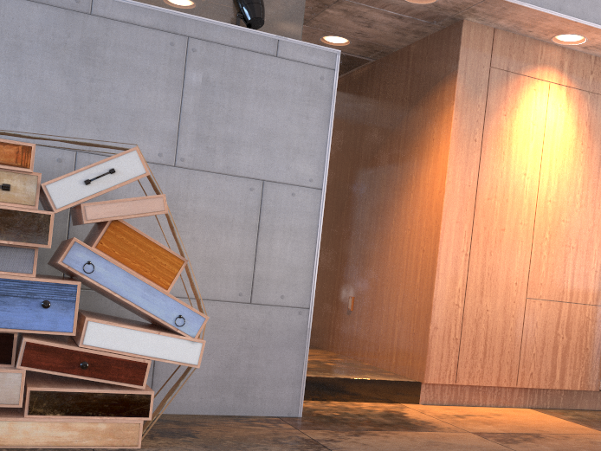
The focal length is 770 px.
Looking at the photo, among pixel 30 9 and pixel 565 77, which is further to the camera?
pixel 565 77

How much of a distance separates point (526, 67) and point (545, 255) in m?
1.38

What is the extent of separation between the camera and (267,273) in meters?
4.35

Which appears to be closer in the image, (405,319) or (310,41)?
(405,319)

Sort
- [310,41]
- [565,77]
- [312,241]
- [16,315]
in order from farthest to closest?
[310,41], [565,77], [312,241], [16,315]

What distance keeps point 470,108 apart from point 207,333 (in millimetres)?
2529

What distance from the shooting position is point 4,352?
126 inches

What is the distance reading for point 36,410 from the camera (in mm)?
3187

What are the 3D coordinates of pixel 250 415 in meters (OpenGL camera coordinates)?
(-0.28, -1.07, -4.30)

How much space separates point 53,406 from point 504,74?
3877 millimetres

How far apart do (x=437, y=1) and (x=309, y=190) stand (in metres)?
1.68

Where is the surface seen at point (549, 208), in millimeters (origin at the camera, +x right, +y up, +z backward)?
(1859, 131, -5671)

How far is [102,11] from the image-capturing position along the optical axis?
4059mm

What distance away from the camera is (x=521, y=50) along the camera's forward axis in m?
5.59

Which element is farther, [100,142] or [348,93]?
[348,93]

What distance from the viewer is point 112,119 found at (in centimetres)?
406

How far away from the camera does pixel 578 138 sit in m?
5.78

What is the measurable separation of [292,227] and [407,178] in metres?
1.74

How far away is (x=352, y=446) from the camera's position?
376cm

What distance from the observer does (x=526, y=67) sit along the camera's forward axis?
5.61 metres

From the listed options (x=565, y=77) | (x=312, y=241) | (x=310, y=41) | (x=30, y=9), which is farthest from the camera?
(x=310, y=41)

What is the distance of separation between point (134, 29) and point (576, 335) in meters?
3.87

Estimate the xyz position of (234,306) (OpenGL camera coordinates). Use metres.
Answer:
(-0.37, -0.45, -4.27)
